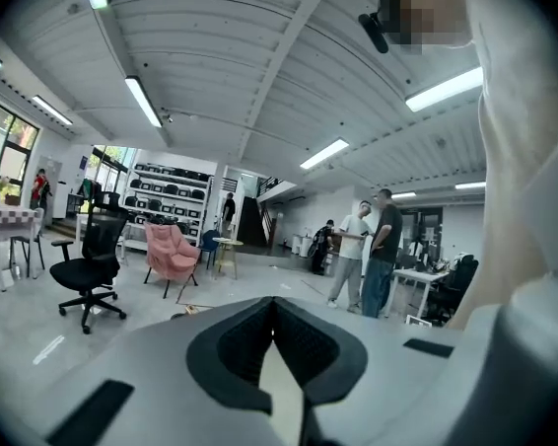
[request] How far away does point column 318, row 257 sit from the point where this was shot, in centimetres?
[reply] 425.4
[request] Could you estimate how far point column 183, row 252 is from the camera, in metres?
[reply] 1.988
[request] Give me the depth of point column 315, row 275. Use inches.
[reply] 156.9
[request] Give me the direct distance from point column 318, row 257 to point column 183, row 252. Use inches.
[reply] 138.0
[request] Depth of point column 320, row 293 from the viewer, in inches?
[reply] 106.3
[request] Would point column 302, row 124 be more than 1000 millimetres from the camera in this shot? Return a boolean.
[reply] true
